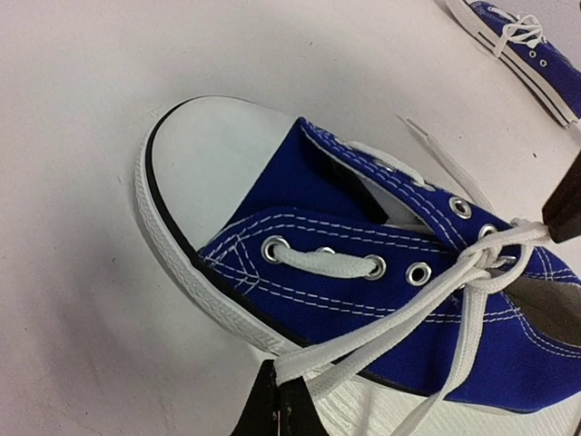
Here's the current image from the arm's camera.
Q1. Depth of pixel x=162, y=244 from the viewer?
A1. 12.5 cm

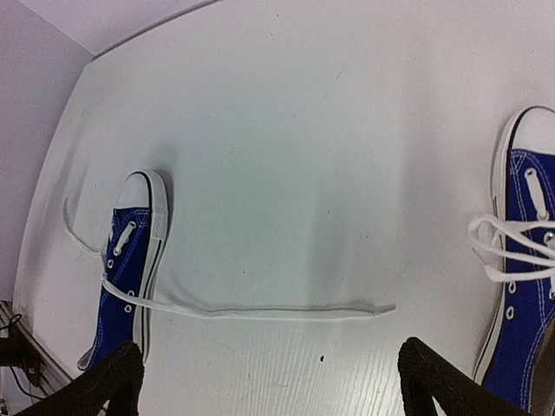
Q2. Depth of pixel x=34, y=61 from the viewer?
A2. 56.6 cm

